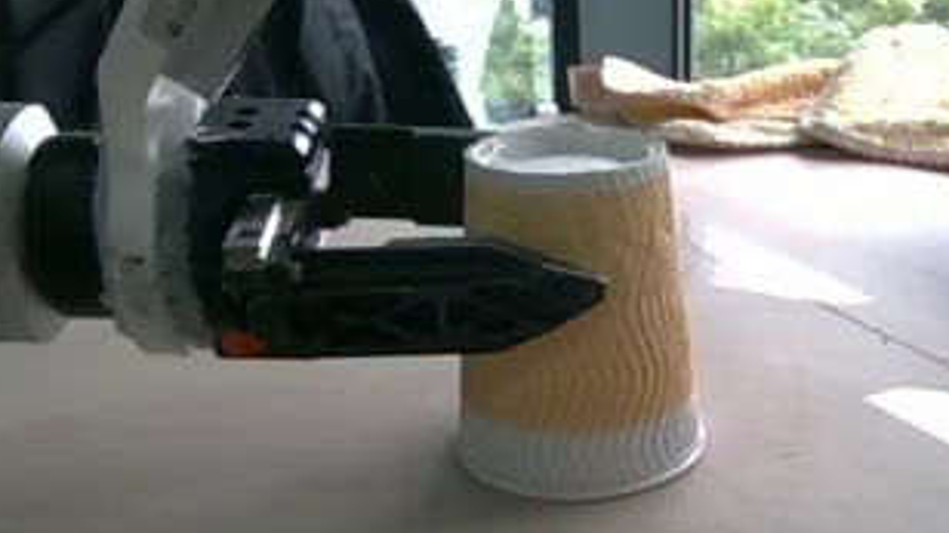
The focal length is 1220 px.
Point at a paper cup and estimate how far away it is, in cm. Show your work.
Location: (577, 414)
Opposite edges: (580, 124), (580, 497)
Span in the image = 497 - 124 = 373 px
Actual span ≈ 9.6 cm
Distance from the camera = focal length · actual span / span in the image = 1220 · 9.6 / 373 = 31.4 cm
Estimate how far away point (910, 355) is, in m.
0.386
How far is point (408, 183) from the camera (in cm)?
33.5
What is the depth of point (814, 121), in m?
0.624
